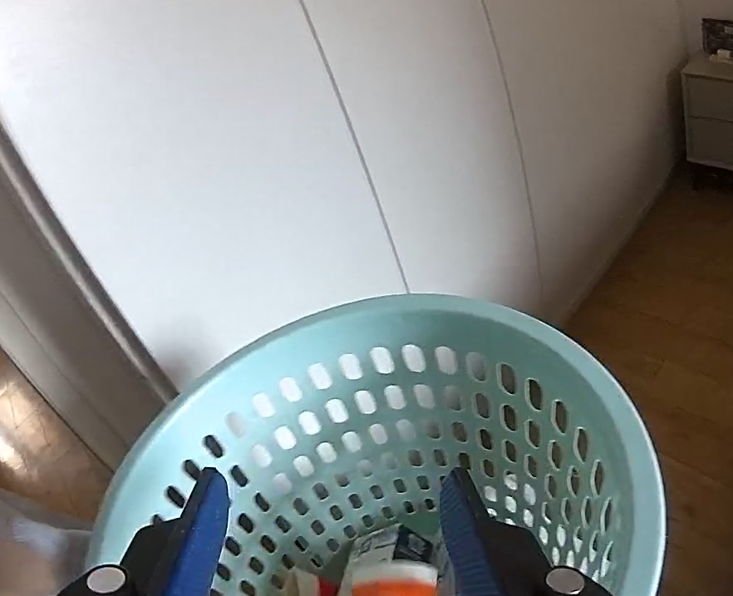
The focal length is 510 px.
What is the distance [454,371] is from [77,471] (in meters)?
1.62

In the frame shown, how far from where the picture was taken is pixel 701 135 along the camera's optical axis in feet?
4.55

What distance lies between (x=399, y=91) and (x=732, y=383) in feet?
2.94

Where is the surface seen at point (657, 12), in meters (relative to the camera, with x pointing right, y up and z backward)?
(0.948, 0.957, -1.278)

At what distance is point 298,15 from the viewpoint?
1.713 ft

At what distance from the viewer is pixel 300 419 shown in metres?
0.31

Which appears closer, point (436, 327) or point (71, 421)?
point (436, 327)

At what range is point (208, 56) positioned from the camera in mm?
460

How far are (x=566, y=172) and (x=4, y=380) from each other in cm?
264.3

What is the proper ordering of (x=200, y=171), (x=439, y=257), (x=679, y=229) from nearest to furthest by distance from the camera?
(x=200, y=171) → (x=439, y=257) → (x=679, y=229)

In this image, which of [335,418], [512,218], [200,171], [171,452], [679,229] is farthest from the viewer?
[679,229]

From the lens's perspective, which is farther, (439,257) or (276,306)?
(439,257)

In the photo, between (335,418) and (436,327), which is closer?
(436,327)

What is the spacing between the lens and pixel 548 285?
1072mm

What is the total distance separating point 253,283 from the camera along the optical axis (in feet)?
1.84

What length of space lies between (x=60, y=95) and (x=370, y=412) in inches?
14.63

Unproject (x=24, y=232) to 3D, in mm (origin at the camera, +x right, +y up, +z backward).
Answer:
(-662, 148, -837)

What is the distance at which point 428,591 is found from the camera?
25.5 centimetres

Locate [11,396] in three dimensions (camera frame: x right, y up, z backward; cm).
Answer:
(-171.1, -42.8, -200.6)

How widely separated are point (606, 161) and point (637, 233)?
346 millimetres

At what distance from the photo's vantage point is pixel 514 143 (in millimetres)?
864

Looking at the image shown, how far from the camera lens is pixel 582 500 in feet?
0.71

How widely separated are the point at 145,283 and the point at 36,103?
206 millimetres
